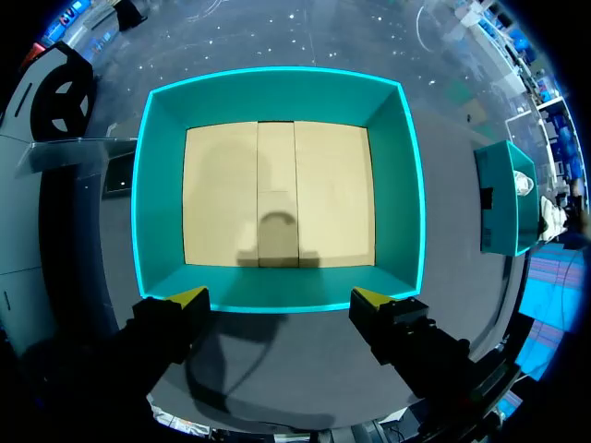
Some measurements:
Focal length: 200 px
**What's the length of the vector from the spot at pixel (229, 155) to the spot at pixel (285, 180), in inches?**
Approx. 4.4 inches

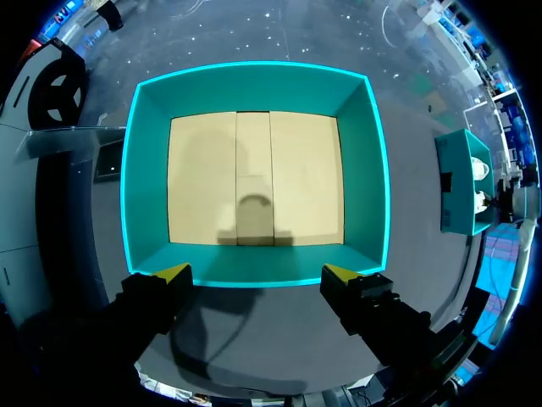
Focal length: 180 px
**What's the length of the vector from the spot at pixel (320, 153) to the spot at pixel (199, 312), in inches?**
Approx. 17.1 inches

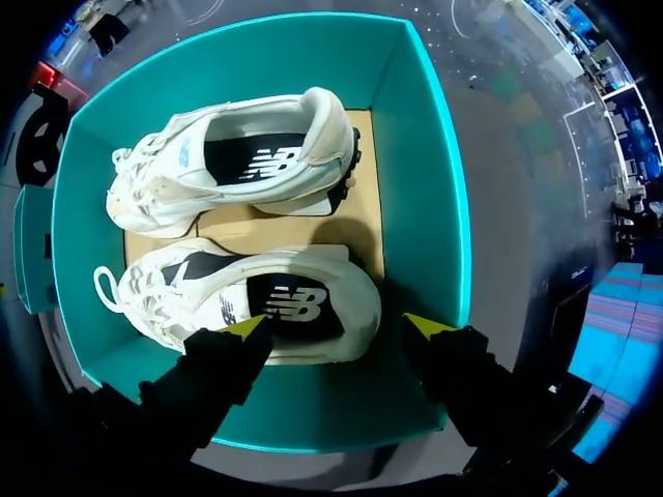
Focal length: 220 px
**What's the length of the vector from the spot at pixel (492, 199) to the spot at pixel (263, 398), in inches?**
Approx. 14.3 inches

